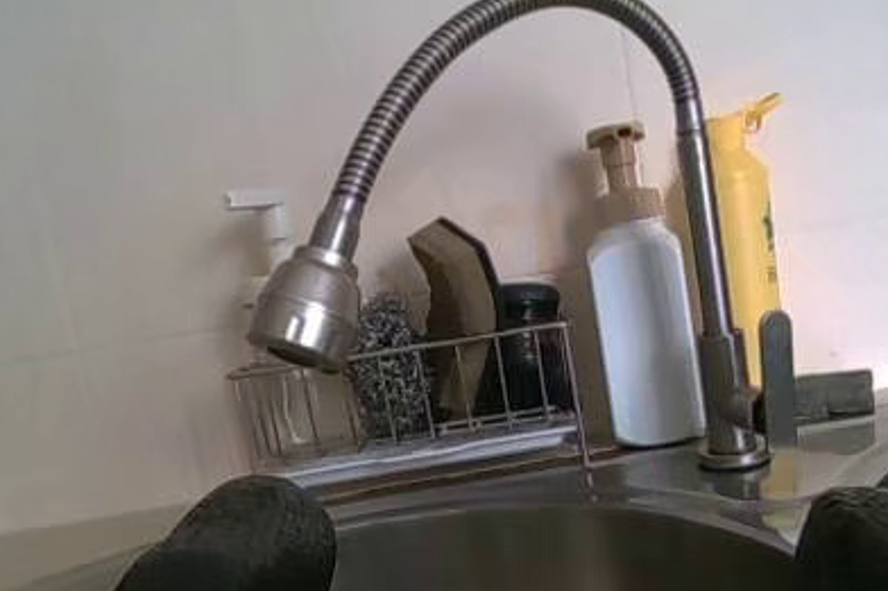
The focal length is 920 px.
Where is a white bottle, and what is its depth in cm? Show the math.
Location: (635, 259)
Opposite edges: (616, 124), (663, 445)
Size in the image = √((663 - 616)² + (445 - 124)²) = 324 px
Actual size ≈ 18.6 cm
Distance from the camera = focal length × actual size / size in the image = 920 × 18.6 / 324 = 52.8 cm
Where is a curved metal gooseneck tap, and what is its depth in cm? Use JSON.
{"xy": [309, 306], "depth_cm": 34.3}
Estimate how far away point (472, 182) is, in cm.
57.7
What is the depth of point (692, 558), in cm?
43.7
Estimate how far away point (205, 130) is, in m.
0.57
